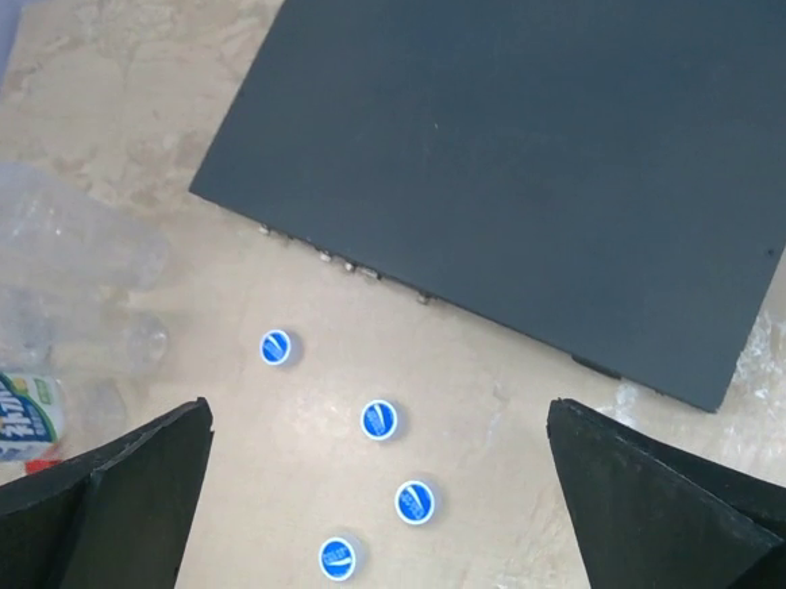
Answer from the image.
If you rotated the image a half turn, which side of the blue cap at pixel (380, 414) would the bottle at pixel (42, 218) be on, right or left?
Right.
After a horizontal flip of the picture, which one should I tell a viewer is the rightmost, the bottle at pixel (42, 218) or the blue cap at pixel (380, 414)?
The bottle.
